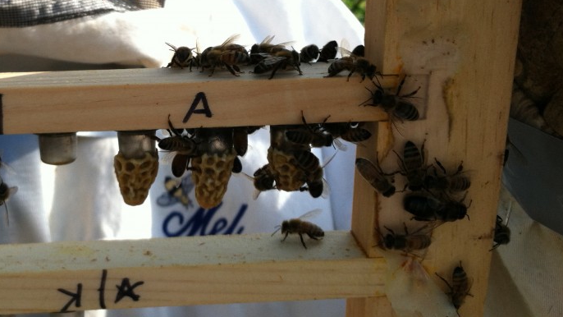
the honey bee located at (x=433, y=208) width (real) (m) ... 0.006
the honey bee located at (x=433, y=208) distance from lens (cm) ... 26.8
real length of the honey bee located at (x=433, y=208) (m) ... 0.016
